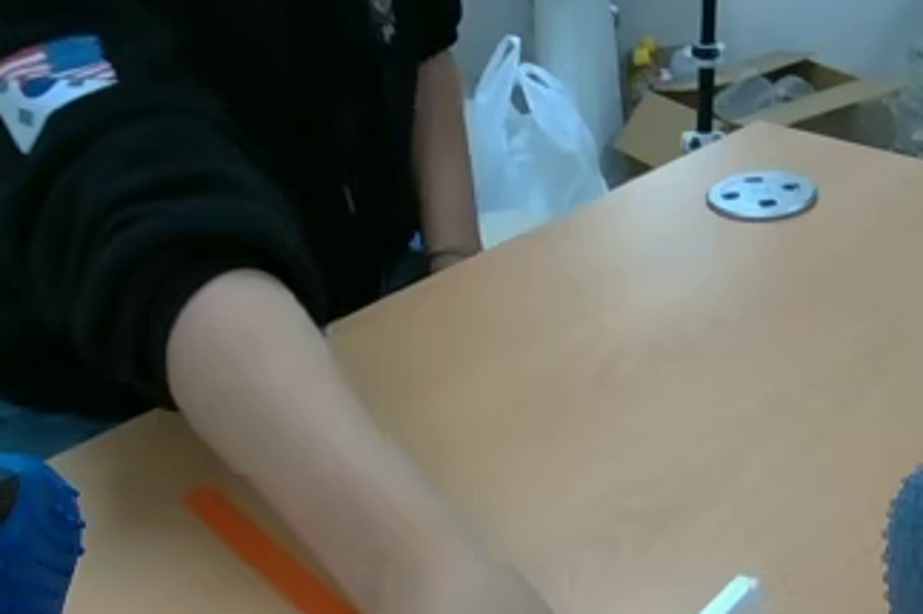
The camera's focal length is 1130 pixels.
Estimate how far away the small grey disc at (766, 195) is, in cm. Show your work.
True size ≈ 7.6 cm
Endpoints: (707, 195), (815, 195)
Size in pixels = 815 − 707 = 108 px
Distance from the camera = focal length × true size ÷ size in pixels = 1130 × 7.6 ÷ 108 = 79.5 cm
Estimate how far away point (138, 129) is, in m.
0.582
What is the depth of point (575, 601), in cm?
50.7
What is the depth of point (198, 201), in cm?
55.4
